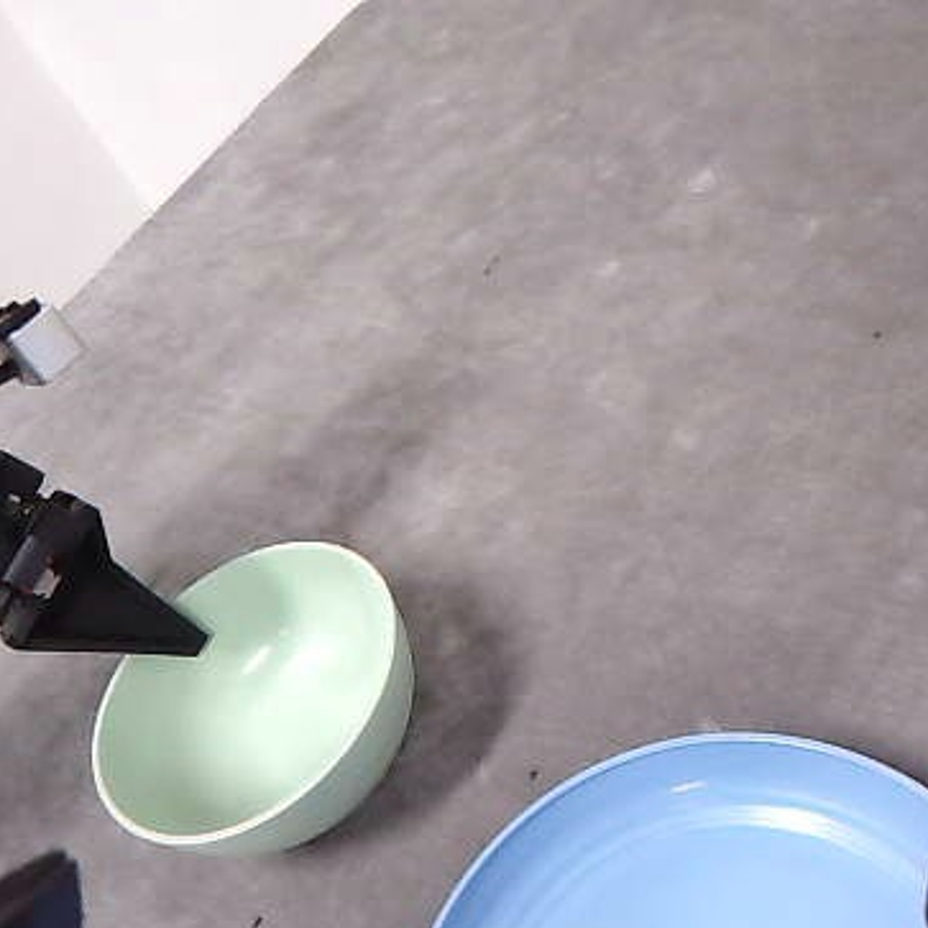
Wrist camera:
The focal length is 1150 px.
Input: Robot, is the green bowl seen at <231, 752> under 10 in from your finger tips?
Output: no
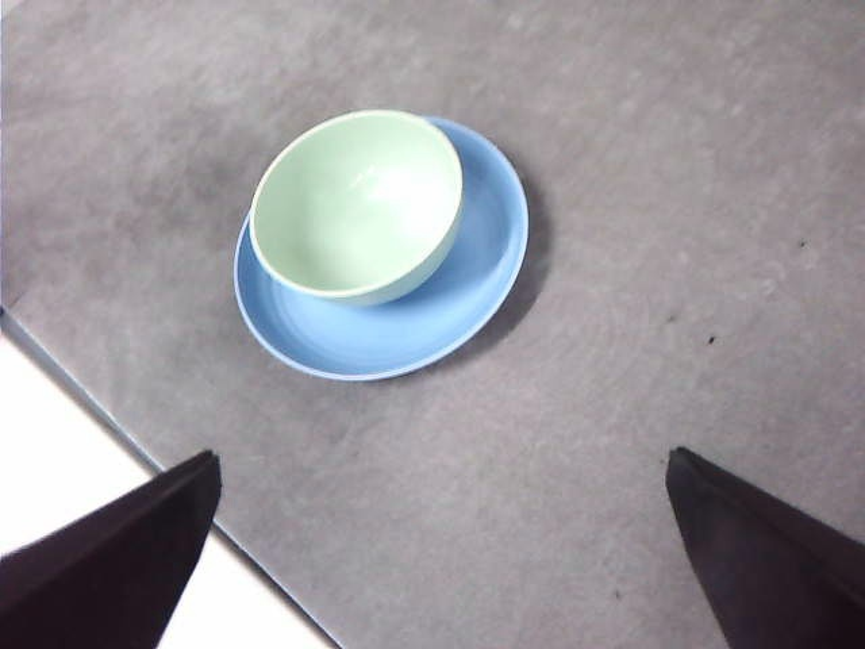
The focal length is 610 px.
Input: Robot, is the blue plate seen at <326, 338> under 7 in from your finger tips?
Output: no
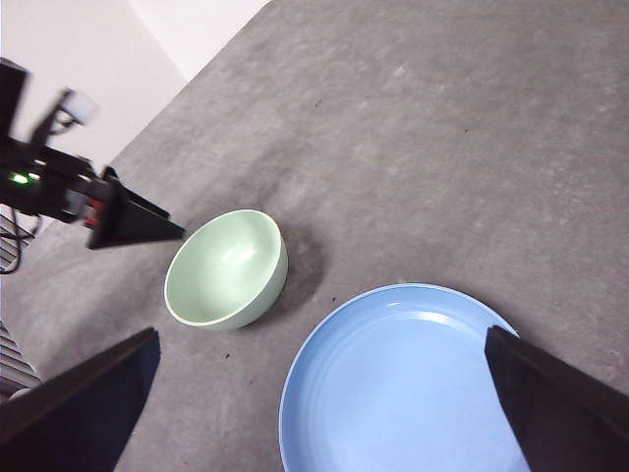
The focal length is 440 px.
Input: Robot, is the blue plate seen at <389, 392> under 22 in from your finger tips?
Output: yes
